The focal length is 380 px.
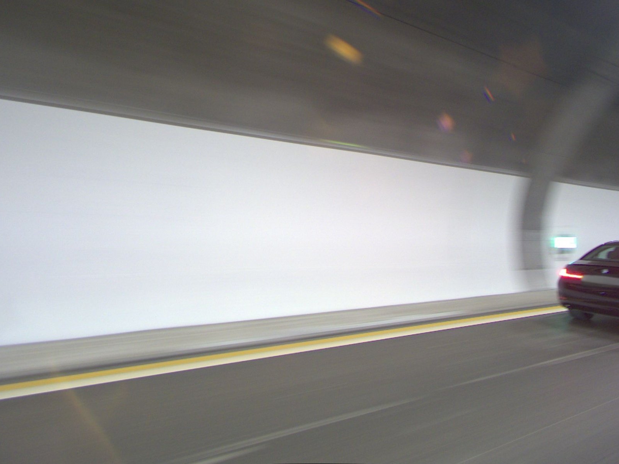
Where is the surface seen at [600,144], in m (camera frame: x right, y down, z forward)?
(8.49, -2.45, 10.84)

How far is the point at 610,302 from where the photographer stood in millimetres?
4787

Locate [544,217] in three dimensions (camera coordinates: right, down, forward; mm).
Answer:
(6871, -411, 10908)

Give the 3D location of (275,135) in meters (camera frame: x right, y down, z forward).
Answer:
(-0.58, -1.61, 6.68)

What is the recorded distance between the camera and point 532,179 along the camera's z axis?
1032 cm

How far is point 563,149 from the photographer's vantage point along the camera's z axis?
33.6 feet

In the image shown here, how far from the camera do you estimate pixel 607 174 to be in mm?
11880

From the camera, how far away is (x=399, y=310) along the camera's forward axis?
7.18 m

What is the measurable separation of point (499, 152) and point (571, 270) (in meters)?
4.92

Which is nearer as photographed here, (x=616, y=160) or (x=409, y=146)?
(x=409, y=146)

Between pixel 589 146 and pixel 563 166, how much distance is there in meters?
0.86

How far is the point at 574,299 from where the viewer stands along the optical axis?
202 inches

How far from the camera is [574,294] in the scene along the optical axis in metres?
5.07

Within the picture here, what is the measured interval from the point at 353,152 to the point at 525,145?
5.12 m

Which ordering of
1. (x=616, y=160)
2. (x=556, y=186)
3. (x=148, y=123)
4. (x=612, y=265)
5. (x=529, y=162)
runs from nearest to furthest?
(x=612, y=265) < (x=148, y=123) < (x=529, y=162) < (x=556, y=186) < (x=616, y=160)

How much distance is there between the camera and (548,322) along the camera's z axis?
5590 millimetres

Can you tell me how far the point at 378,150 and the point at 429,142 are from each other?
4.46 ft

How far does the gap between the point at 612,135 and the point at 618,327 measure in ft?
29.2

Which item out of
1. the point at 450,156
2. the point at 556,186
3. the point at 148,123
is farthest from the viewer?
the point at 556,186

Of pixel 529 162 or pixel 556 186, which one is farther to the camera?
pixel 556 186

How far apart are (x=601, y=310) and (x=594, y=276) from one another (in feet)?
1.42

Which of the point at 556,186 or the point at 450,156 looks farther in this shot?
the point at 556,186

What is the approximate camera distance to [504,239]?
400 inches
